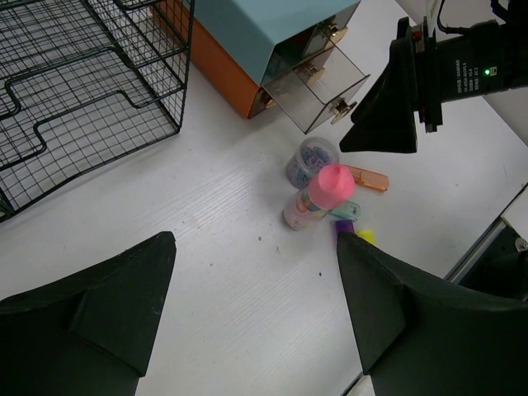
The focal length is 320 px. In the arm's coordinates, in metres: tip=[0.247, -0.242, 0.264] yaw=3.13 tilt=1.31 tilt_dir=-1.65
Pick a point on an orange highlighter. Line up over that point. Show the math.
Orange highlighter: pixel (369, 179)
Where the gripper would land: (205, 300)
Error right in the picture ≈ 0.230 m
Error up in the picture ≈ 0.180 m
Picture right, in the arm's axes = (cos(yaw), sin(yaw)) = (cos(3.13), sin(3.13)) = (-1.000, 0.012)
Picture up, in the arm's axes = (-sin(yaw), cos(yaw)) = (-0.012, -1.000)
Move = error right × picture right + error up × picture up = 0.230 × (-1.000, 0.012) + 0.180 × (-0.012, -1.000) = (-0.232, -0.177) m
New position = tip + move = (0.247, -0.242) + (-0.232, -0.177) = (0.015, -0.419) m
Length of the move = √((-0.232)² + (-0.177)²) = 0.292 m
Lined up before the move (within 0.02 m)? 0.292 ≥ 0.02, so no
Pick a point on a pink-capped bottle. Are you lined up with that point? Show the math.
Pink-capped bottle: pixel (331, 189)
Where the gripper would land: (205, 300)
Error right in the picture ≈ 0.107 m
Error up in the picture ≈ 0.096 m
Picture right, in the arm's axes = (cos(yaw), sin(yaw)) = (cos(3.13), sin(3.13)) = (-1.000, 0.012)
Picture up, in the arm's axes = (-sin(yaw), cos(yaw)) = (-0.012, -1.000)
Move = error right × picture right + error up × picture up = 0.107 × (-1.000, 0.012) + 0.096 × (-0.012, -1.000) = (-0.108, -0.095) m
New position = tip + move = (0.247, -0.242) + (-0.108, -0.095) = (0.139, -0.337) m
Length of the move = √((-0.108)² + (-0.095)²) = 0.144 m
Lined up (within 0.02 m)? 0.144 ≥ 0.02, so no
